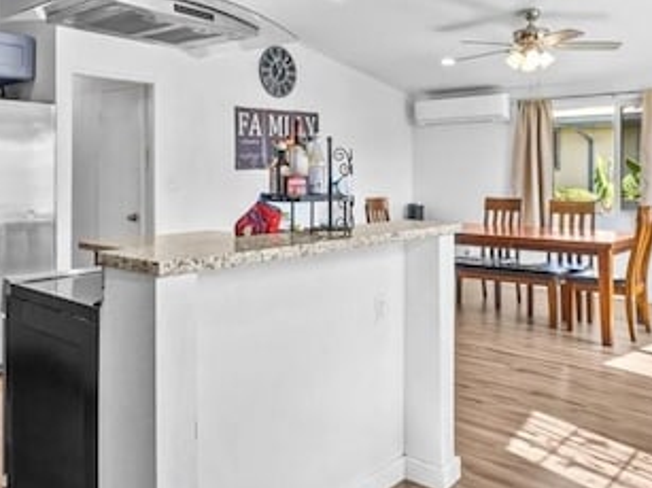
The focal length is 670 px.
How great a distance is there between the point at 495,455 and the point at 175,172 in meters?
3.38

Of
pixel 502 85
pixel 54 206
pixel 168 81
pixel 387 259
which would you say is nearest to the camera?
pixel 387 259

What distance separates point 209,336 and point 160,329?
0.33m

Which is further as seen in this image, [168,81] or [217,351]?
[168,81]

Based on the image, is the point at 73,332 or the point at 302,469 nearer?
the point at 73,332

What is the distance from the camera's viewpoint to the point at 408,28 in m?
5.65

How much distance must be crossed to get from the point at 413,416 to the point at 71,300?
4.94 feet

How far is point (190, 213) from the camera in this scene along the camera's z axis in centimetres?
553

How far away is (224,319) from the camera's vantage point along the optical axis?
2.01m

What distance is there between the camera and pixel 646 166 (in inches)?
248

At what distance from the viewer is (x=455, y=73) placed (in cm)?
688

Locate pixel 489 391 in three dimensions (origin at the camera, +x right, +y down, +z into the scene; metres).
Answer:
(0.91, 0.81, 3.89)

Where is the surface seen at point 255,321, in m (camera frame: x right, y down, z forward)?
(-0.22, 0.24, 2.12)

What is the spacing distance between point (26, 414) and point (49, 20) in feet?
4.36

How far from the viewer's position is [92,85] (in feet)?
17.4

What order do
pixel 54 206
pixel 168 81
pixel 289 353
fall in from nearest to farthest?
pixel 289 353 < pixel 54 206 < pixel 168 81

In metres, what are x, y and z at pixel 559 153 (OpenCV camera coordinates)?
(2.44, -0.97, 7.08)

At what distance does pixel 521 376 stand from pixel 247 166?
10.1 ft

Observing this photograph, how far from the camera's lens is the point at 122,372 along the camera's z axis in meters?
1.75

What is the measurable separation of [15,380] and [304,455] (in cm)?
100

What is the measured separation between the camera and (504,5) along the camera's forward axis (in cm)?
482

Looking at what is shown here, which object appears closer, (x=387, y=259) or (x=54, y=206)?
(x=387, y=259)

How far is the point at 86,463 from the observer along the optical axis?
1.90m
